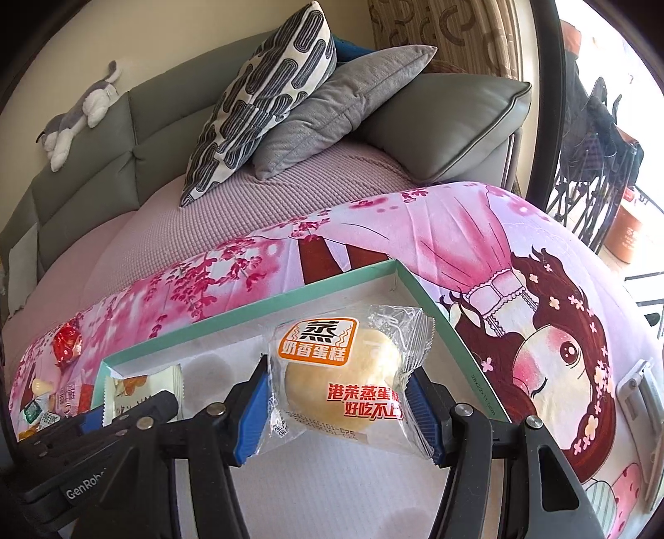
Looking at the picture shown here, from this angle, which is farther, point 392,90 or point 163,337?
point 392,90

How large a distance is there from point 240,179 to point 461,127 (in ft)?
1.26

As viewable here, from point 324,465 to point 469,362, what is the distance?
4.02 inches

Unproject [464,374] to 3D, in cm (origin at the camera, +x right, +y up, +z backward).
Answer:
(7.5, -4.8, -13.2)

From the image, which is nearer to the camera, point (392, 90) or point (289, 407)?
point (289, 407)

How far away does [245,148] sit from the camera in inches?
14.55

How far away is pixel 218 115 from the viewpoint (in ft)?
1.06

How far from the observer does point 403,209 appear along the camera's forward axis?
0.914 feet

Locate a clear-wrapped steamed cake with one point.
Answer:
(348,381)

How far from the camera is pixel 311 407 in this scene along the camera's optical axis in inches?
3.65

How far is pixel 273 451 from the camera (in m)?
0.13

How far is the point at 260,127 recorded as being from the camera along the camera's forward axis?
1.086 feet

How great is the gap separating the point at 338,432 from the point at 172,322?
213mm

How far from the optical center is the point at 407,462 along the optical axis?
0.12 meters

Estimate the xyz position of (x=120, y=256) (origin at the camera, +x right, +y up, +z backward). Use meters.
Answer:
(-0.418, 0.071, -0.357)

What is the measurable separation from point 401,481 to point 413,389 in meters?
0.07

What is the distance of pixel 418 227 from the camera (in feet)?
0.83

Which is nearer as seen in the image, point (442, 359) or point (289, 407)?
point (289, 407)
